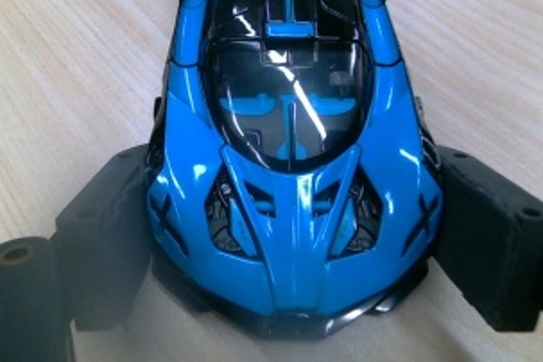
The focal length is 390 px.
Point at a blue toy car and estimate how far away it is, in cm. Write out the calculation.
Location: (296, 196)
Edges: (153, 134), (427, 134)
Size in pixels = 427 − 153 = 274 px
Physical size ≈ 6.2 cm
Distance from the camera = focal length × physical size ÷ size in pixels = 390 × 6.2 ÷ 274 = 8.8 cm
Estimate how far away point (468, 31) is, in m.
0.141
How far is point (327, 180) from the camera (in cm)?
8.7
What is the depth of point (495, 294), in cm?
6.4
